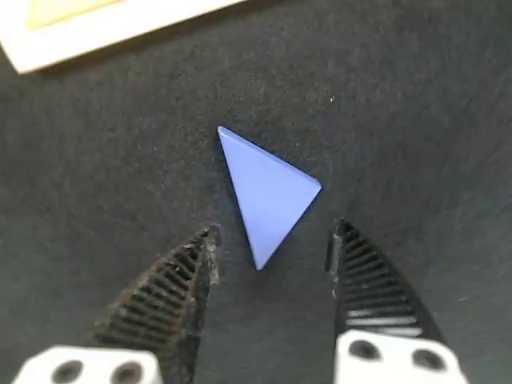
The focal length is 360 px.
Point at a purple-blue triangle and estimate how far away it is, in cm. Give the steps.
Location: (268, 194)
Edges: (236, 198), (313, 177)
Size in the image = √((313 − 236)² + (198 − 177)²) = 80 px
True size ≈ 3.5 cm
Depth = focal length × true size ÷ size in the image = 360 × 3.5 ÷ 80 = 15.8 cm
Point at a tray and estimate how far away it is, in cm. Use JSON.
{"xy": [105, 27], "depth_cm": 12.1}
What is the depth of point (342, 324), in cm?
8.6
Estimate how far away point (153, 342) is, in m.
0.082
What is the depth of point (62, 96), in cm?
13.4
